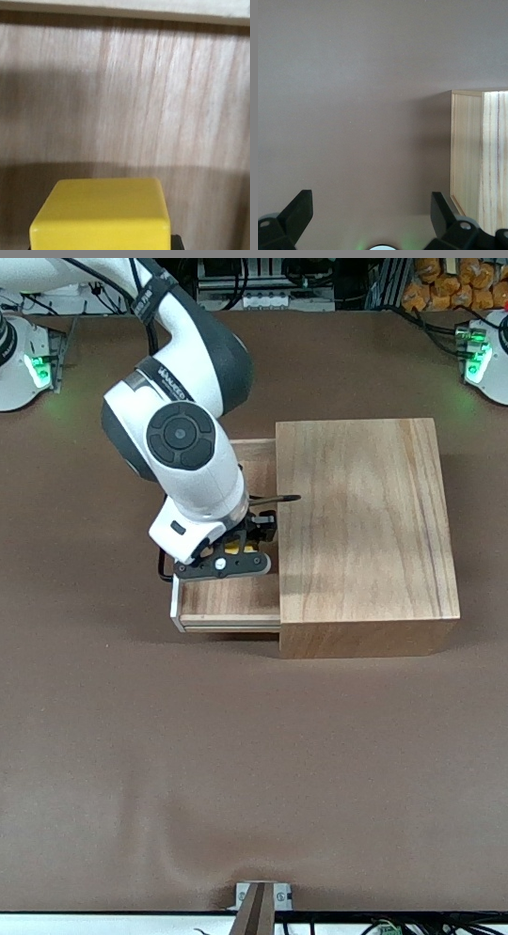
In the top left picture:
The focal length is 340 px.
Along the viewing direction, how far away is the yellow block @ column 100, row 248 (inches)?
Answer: About 4.7 inches.
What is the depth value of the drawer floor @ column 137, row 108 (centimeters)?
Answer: About 19.1 centimeters.
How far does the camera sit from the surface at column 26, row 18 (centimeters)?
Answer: About 18.0 centimeters.
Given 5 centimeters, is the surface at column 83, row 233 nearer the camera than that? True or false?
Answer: False.
